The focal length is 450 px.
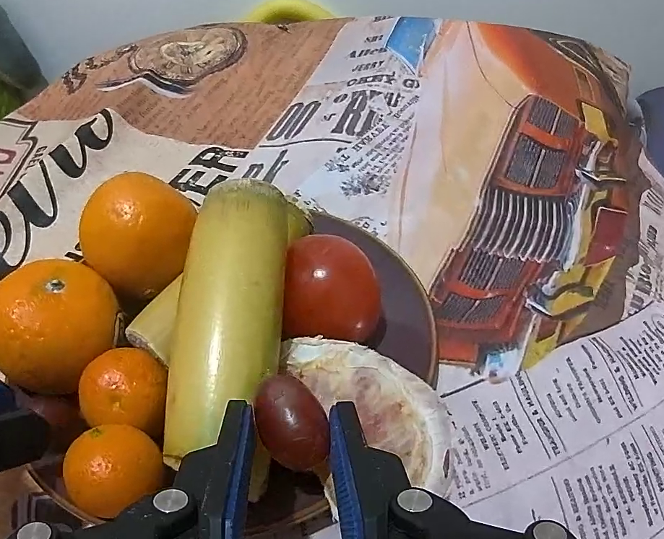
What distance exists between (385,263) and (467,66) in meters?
0.241

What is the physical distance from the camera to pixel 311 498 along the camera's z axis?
123 millimetres

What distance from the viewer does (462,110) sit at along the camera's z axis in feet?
1.011

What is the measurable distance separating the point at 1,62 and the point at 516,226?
5.188 feet

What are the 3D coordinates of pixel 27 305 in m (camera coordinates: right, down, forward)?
(-0.120, 0.012, 0.147)

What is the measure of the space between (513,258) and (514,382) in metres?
0.080

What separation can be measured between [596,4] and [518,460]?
1280 millimetres

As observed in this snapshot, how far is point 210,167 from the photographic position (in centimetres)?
31.8

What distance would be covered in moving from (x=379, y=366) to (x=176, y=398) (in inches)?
2.58

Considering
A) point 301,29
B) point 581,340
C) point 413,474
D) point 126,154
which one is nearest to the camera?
point 413,474

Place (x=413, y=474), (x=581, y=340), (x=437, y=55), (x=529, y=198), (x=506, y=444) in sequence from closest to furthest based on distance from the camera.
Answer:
(x=413, y=474), (x=506, y=444), (x=581, y=340), (x=529, y=198), (x=437, y=55)

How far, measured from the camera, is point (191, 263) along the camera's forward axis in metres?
0.157

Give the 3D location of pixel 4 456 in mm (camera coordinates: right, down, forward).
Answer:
(-101, 57, 102)

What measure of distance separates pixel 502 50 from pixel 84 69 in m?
0.446

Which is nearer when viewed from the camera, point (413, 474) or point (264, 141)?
point (413, 474)

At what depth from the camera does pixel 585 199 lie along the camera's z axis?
0.248 m

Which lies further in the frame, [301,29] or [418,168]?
[301,29]

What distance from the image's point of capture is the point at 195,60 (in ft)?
1.416

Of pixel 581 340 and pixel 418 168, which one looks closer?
pixel 581 340

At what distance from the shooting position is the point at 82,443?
116 mm

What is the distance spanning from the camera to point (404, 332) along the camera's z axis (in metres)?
0.182

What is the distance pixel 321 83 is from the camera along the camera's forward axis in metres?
0.385

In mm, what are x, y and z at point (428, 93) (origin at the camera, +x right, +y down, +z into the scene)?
(79, -141, 334)
